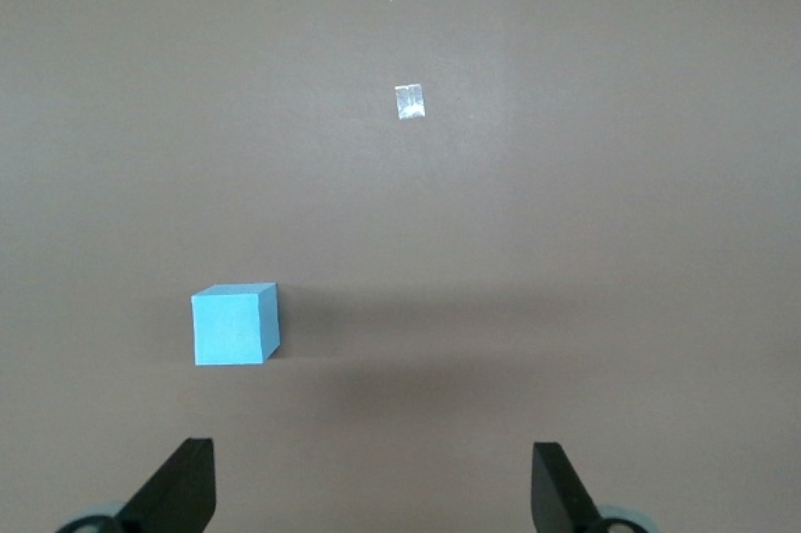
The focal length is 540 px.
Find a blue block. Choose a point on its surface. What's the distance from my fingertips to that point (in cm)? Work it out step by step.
Where the fingertips would meet: pixel (375, 452), depth ≈ 16.4 cm
Blue block: pixel (233, 315), depth ≈ 44.8 cm
Forward = object depth − fingertip depth = 44.8 − 16.4 = 28.4 cm
Right of the fingertips ≈ -13.6 cm
Down from the fingertips ≈ -0.6 cm
Total distance = √(forward² + right² + down²) = √(28.4² + (-13.6)² + (-0.6)²) = 31.5 cm
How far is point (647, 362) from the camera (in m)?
0.52
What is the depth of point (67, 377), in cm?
52.8
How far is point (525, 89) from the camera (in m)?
0.49
